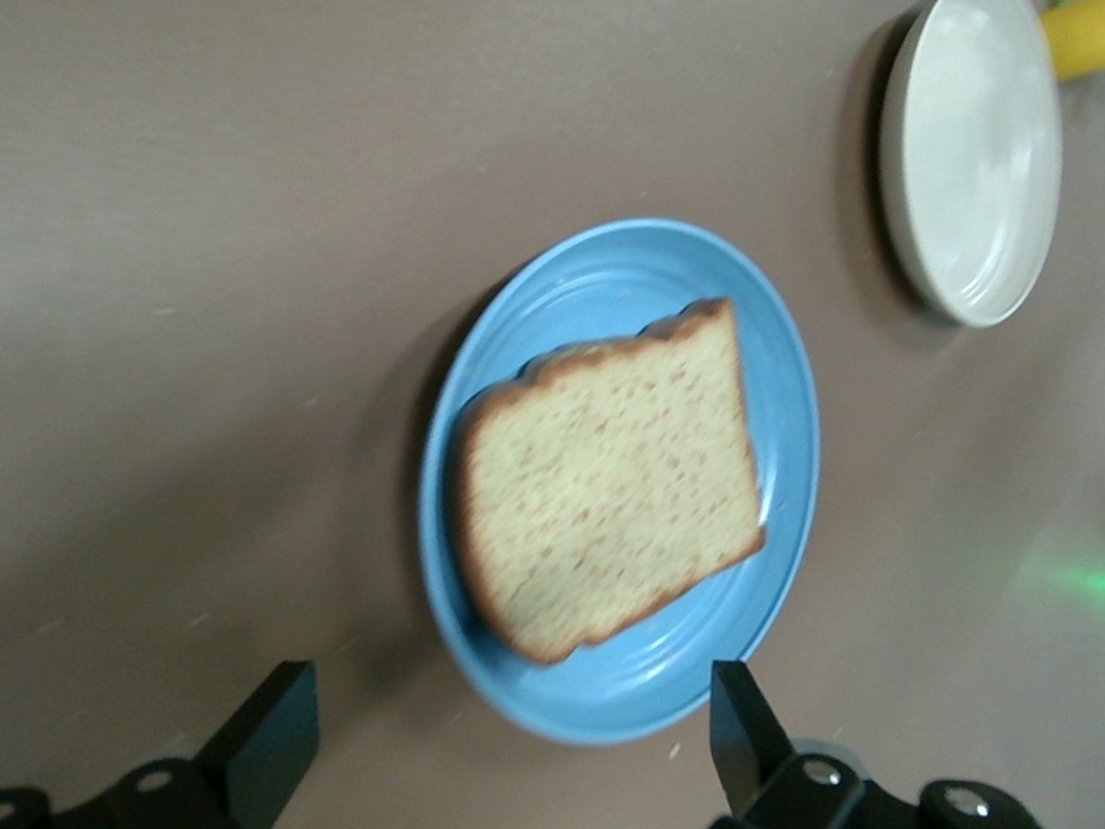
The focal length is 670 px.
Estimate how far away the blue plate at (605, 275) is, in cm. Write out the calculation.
Actual span ≈ 19.9 cm
Opposite edges: (574, 744), (662, 217)
Span in the image = √((662 - 574)² + (744 - 217)²) = 534 px
Distance from the camera = focal length × actual span / span in the image = 670 × 19.9 / 534 = 25.0 cm
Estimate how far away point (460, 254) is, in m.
0.233
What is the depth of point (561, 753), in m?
0.275
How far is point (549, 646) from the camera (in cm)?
23.6
